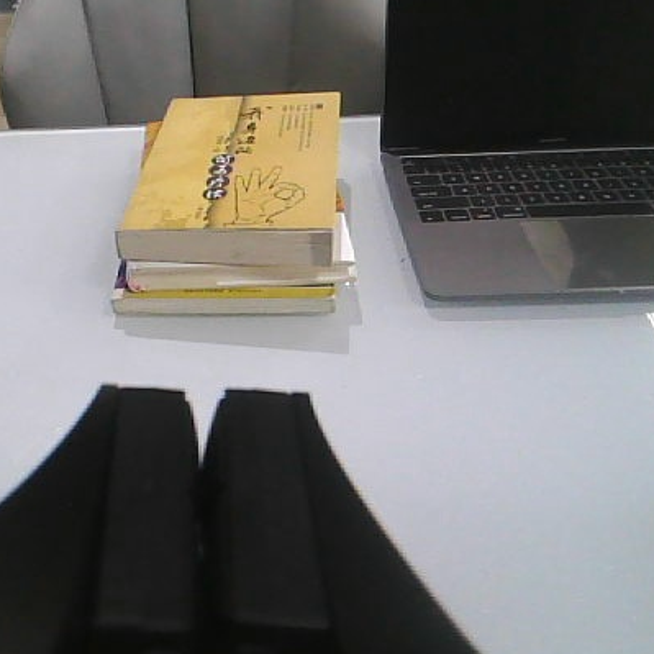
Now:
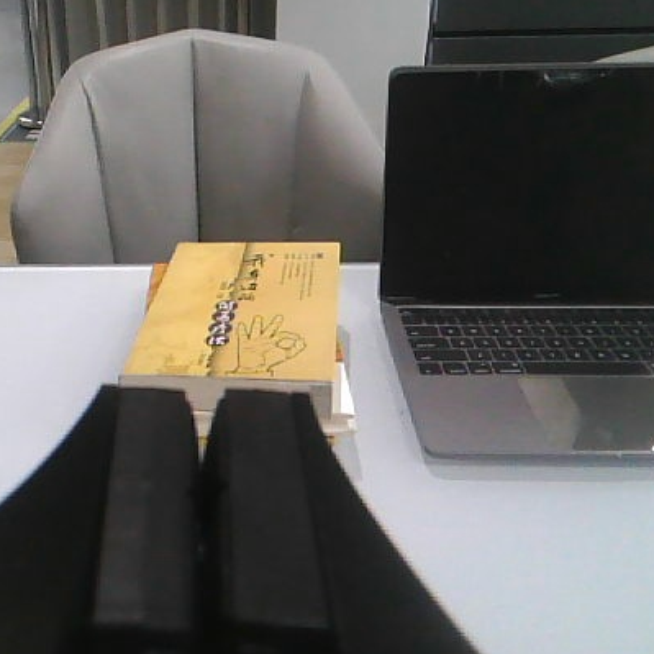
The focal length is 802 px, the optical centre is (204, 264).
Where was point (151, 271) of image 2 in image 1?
[145, 130]
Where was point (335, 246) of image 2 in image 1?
[334, 96]
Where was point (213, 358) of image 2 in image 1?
[211, 211]
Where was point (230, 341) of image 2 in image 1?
[228, 194]
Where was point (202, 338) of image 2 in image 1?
[199, 192]
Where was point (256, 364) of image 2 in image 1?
[255, 215]
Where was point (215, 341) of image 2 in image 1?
[213, 195]
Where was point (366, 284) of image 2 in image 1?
[367, 136]
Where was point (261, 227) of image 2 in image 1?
[258, 81]
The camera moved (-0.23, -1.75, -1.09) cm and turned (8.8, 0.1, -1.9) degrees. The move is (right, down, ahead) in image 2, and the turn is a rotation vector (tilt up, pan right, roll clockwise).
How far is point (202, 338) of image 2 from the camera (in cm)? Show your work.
In image 1: (199, 192)
Lens distortion: small
Corrected for the turn = (199, 192) rotated by (-8.8, -0.1, 1.9) degrees = (198, 315)
Parallax in y = 315 - 338 = -23 px
Pixels from centre = 315 - 264 = 51 px
Depth = (focal length × move down - pixels from centre × move ahead) / parallax = (802 × (-1.75) - 51 × (-1.09)) / (-23) = (-1403.5 - (-55.59)) / (-23) = -1347.91 / (-23) = 58.6 cm
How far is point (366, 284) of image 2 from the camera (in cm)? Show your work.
In image 1: (367, 136)
Lens distortion: small
Corrected for the turn = (367, 136) rotated by (-8.8, -0.1, 1.9) degrees = (366, 266)
Parallax in y = 266 - 284 = -18 px
Pixels from centre = 266 - 264 = 2 px
Depth = (focal length × move down - pixels from centre × move ahead) / parallax = (802 × (-1.75) - 2 × (-1.09)) / (-18) = (-1403.5 - (-2.18)) / (-18) = -1401.32 / (-18) = 77.9 cm
